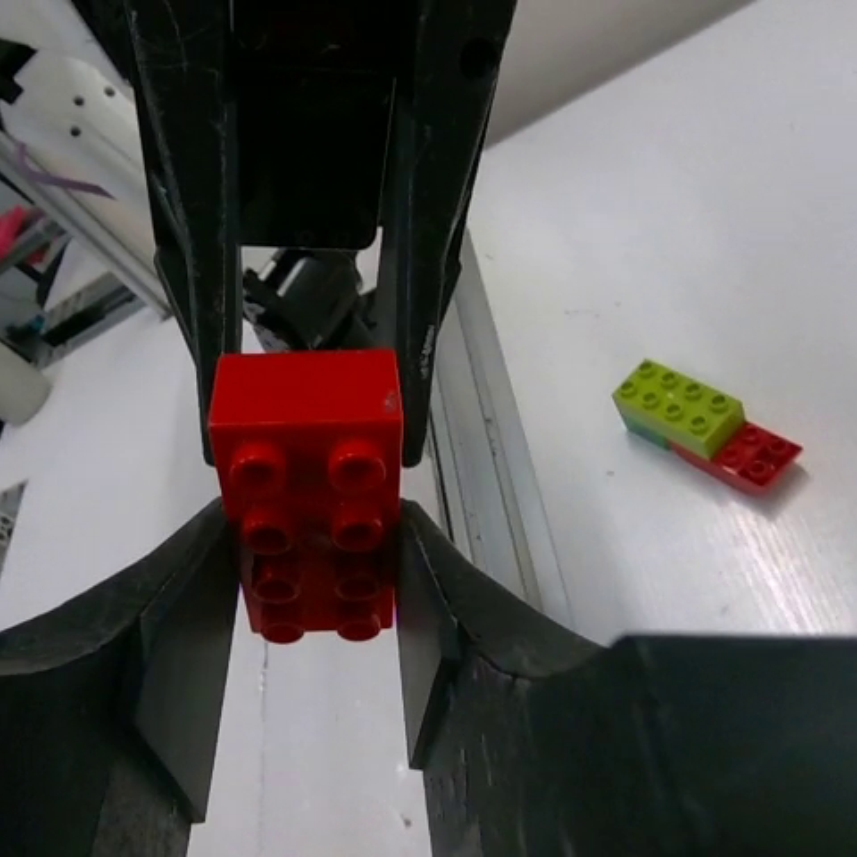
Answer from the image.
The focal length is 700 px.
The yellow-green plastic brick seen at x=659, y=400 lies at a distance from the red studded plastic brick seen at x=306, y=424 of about 34 centimetres.
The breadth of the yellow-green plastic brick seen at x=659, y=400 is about 3 centimetres.
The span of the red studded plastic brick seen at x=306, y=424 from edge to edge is 3 centimetres.
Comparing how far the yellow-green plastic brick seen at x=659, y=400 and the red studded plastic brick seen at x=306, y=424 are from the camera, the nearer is the red studded plastic brick.
